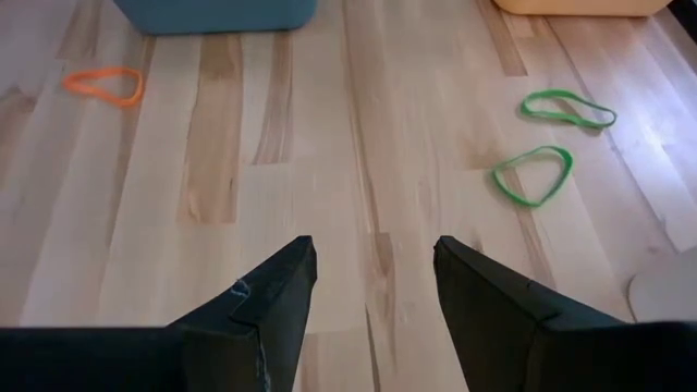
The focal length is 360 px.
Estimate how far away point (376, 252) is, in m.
0.248
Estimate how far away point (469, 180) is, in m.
0.276
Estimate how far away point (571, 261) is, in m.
0.247
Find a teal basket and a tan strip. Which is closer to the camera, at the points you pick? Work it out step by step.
Teal basket: at (223, 17), depth ≈ 32.6 cm
Tan strip: at (277, 132), depth ≈ 29.4 cm
Depths: 29.4 < 32.6
Closer to the camera: tan strip
